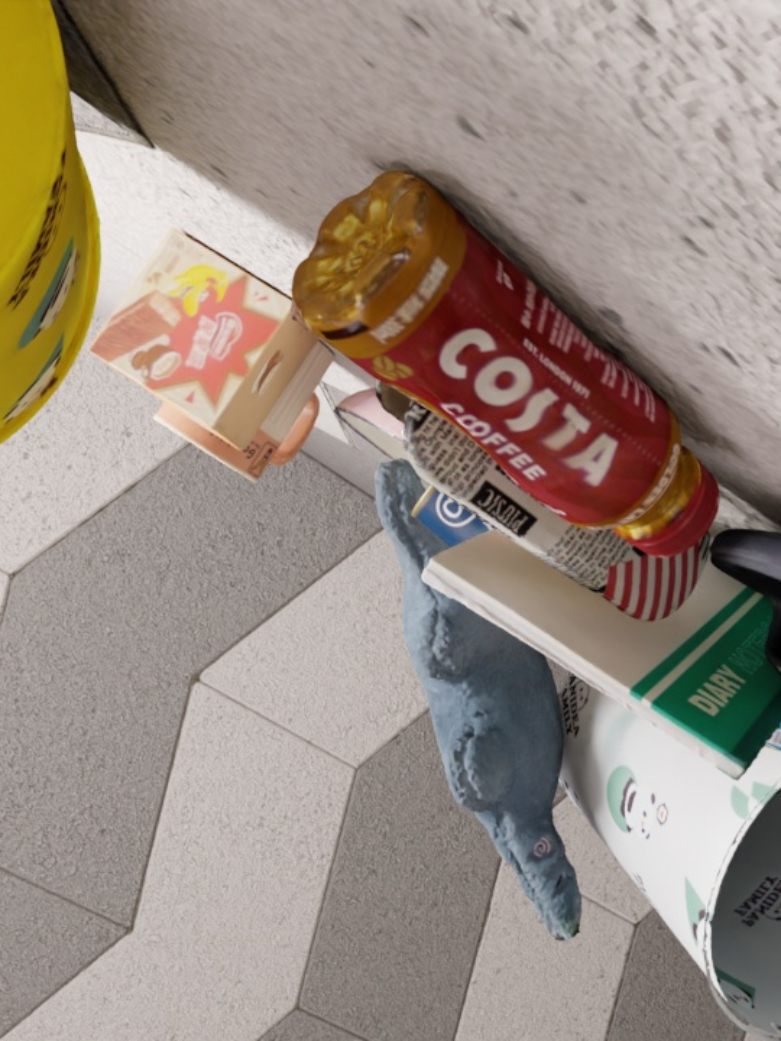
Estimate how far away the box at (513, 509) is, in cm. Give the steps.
Edges: (380, 404), (715, 490)
Actual size ~ 13.9 cm
Apparent size = sqrt((715 - 380)**2 + (490 - 404)**2) = 346 px
Focal length ~ 1330 px
Depth = focal length * actual size / apparent size = 1330 * 13.9 / 346 = 53.4 cm
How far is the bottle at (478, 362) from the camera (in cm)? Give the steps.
Edges: (328, 214), (685, 550)
Actual size ~ 16.7 cm
Apparent size = sqrt((685 - 328)**2 + (550 - 214)**2) = 490 px
Depth = focal length * actual size / apparent size = 1330 * 16.7 / 490 = 45.3 cm
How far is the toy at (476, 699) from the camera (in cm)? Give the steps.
Edges: (409, 465), (555, 939)
Actual size ~ 34.6 cm
Apparent size = sqrt((555 - 409)**2 + (939 - 465)**2) = 496 px
Depth = focal length * actual size / apparent size = 1330 * 34.6 / 496 = 92.8 cm
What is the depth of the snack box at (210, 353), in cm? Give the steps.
Edges: (129, 290), (304, 404)
Actual size ~ 13.1 cm
Apparent size = sqrt((304 - 129)**2 + (404 - 290)**2) = 209 px
Depth = focal length * actual size / apparent size = 1330 * 13.1 / 209 = 83.4 cm
